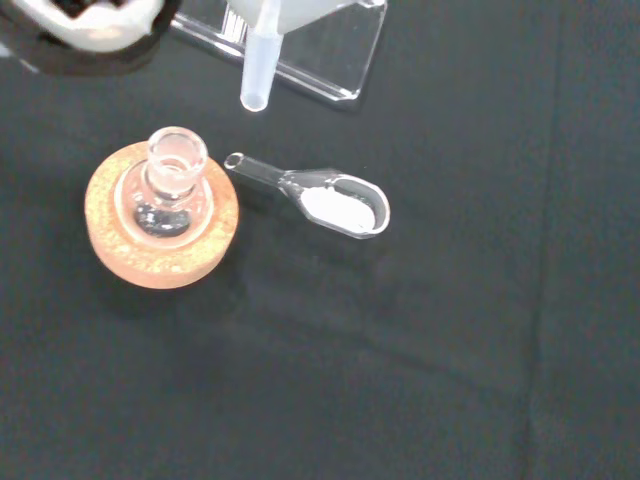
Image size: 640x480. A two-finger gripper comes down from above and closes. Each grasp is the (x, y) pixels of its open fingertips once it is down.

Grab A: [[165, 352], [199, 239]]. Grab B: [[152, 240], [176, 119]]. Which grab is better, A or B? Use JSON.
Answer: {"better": "B", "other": "finger_hits_object"}

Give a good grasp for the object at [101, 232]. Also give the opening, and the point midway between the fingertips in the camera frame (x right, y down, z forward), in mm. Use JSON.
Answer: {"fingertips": [[138, 117], [240, 214]], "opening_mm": 70, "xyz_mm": [-67, -38, 307]}

